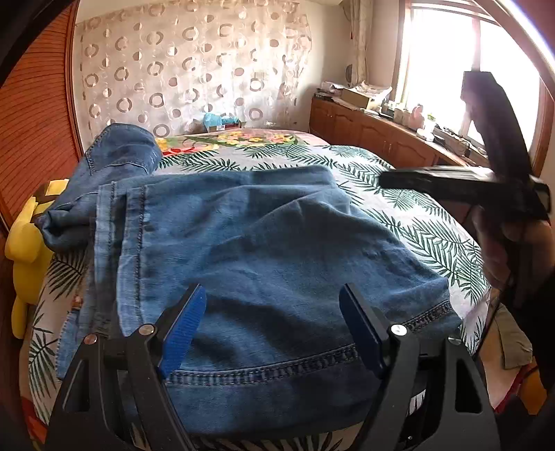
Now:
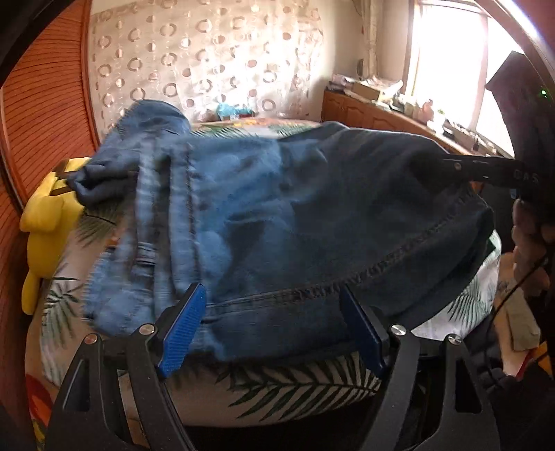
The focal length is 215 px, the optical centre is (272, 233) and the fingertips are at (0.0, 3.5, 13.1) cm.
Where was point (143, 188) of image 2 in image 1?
[99, 244]
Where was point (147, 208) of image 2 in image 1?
[103, 267]
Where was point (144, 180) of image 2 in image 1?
[100, 234]
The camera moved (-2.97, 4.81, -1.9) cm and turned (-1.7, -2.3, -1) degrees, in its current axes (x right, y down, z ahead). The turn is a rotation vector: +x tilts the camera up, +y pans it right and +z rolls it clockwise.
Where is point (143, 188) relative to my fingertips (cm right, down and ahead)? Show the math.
In image 1: (99, 244)
Lens distortion: too large to triangulate
Depth by eye ≈ 16.2 cm
Right of the camera ≈ -11.4 cm
Down from the camera ≈ -3.9 cm
Offset = (right, down, depth) - fingertips = (-11.4, -3.9, 16.2) - (0.0, 3.5, 13.1) = (-11.4, -7.4, 3.1) cm
Is that point where the fingertips would close? no
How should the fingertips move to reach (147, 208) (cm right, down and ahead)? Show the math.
In image 1: (103, 267)
Lens distortion: too large to triangulate
Depth by eye ≈ 15.5 cm
Right of the camera ≈ -10.3 cm
Down from the camera ≈ -2.1 cm
Offset = (right, down, depth) - fingertips = (-10.3, -2.1, 15.5) - (0.0, 3.5, 13.1) = (-10.3, -5.6, 2.4) cm
Is that point where the fingertips would close? no
